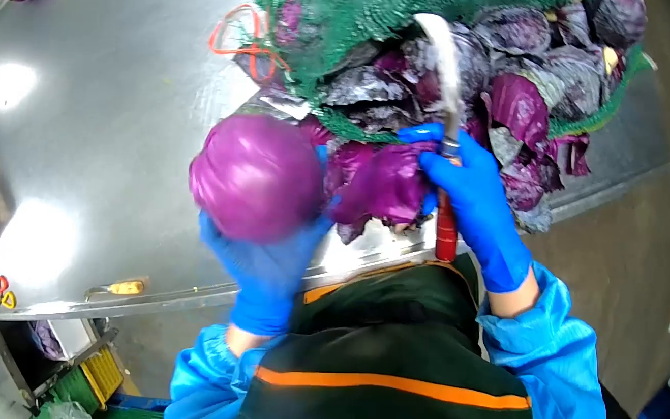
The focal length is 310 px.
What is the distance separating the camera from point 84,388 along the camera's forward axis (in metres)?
1.267

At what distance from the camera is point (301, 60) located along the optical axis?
0.360 metres

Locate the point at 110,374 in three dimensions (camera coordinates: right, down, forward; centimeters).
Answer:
(-150.2, 117.3, 153.3)

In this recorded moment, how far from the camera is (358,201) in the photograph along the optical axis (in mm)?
259

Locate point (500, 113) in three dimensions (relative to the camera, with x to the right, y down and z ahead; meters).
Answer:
(0.221, -0.122, 0.353)

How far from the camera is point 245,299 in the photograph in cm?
29.8

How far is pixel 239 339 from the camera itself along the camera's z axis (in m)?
0.301

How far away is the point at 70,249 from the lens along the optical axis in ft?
1.825

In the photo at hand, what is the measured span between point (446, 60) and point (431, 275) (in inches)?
11.47

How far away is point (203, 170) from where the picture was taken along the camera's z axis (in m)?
0.205

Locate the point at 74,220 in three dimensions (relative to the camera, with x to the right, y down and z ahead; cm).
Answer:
(-59.3, 2.4, 53.7)

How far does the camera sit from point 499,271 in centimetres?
25.1

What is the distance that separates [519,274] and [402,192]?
0.453 feet

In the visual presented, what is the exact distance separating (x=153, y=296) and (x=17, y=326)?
1.462 m

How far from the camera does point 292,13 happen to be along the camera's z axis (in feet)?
1.086

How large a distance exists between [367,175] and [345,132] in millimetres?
142
